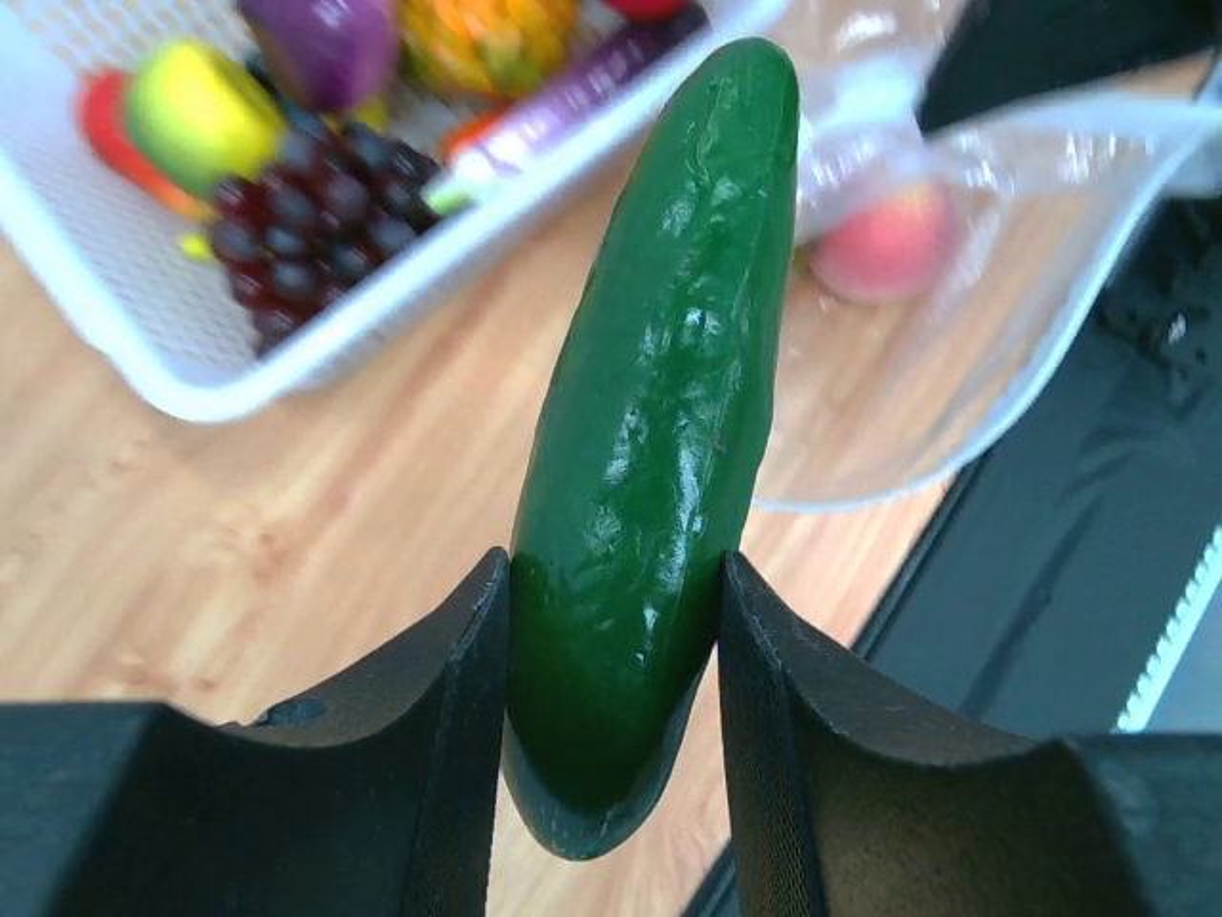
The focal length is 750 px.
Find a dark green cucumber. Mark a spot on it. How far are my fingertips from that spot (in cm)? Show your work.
Where the fingertips would meet: at (618, 567), depth ≈ 14.9 cm
Dark green cucumber: at (653, 430), depth ≈ 13.1 cm
Forward = object depth − fingertip depth = 13.1 − 14.9 = -1.8 cm
Right of the fingertips ≈ 0.6 cm
Down from the fingertips ≈ -2.6 cm
Straight-line distance = √(forward² + right² + down²) = √((-1.8)² + 0.6² + (-2.6)²) = 3.2 cm
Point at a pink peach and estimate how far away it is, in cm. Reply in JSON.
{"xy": [879, 241], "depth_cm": 33.8}
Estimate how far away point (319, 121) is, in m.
0.348
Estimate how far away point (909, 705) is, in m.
0.075
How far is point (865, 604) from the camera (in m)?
0.381
